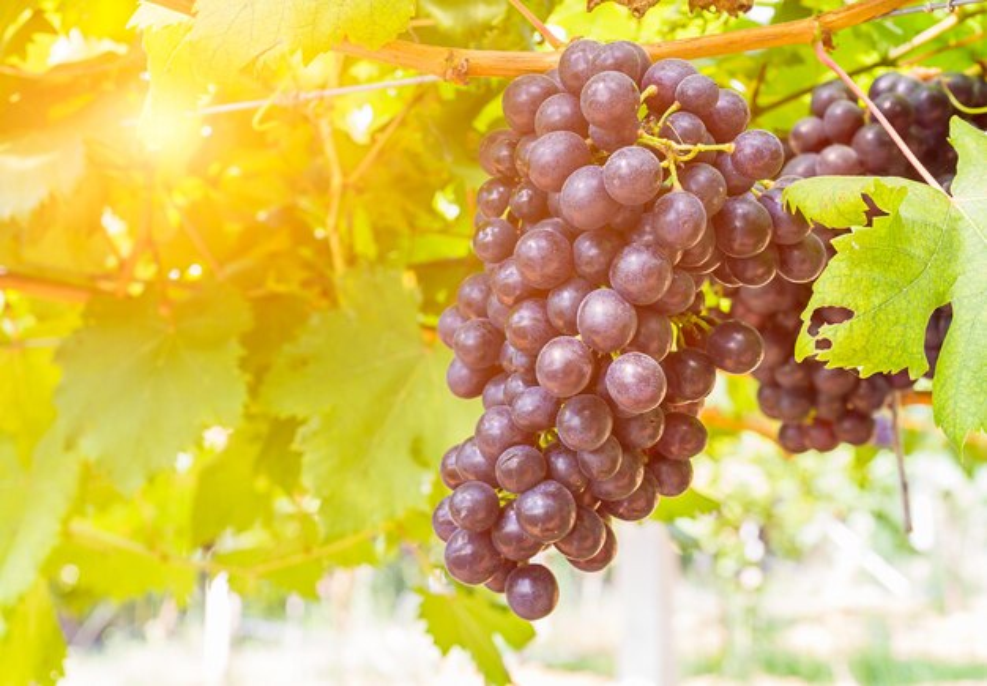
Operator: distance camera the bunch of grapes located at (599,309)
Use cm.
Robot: Estimated at 44.4 cm.
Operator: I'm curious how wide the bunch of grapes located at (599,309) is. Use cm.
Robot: 9.4 cm
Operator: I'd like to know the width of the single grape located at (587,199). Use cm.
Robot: Probably around 1.9 cm.
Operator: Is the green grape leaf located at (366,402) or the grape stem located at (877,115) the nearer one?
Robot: The grape stem is closest.
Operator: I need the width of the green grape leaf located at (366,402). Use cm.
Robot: I'd put it at 12.0 cm.
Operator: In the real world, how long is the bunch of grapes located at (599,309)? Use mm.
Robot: Approximately 178 mm.
